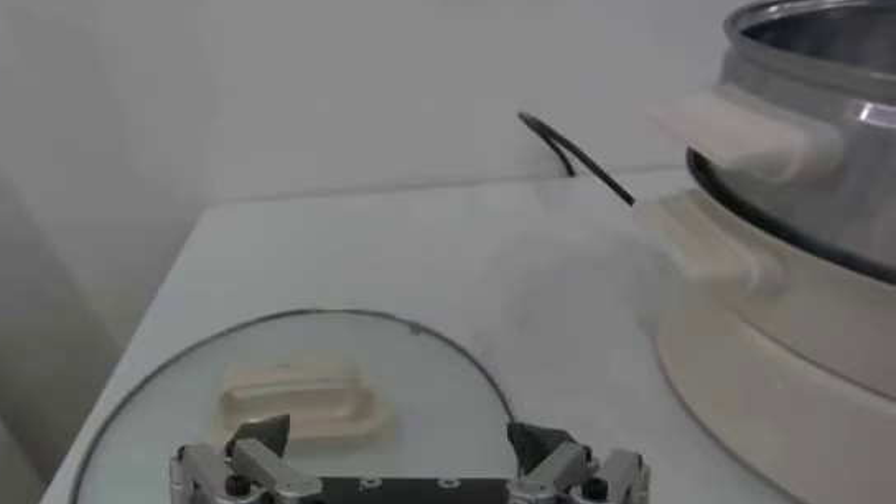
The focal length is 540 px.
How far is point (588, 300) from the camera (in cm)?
47.0
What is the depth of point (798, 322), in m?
0.266
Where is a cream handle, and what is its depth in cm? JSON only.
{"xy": [303, 406], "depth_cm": 33.1}
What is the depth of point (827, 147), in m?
0.224
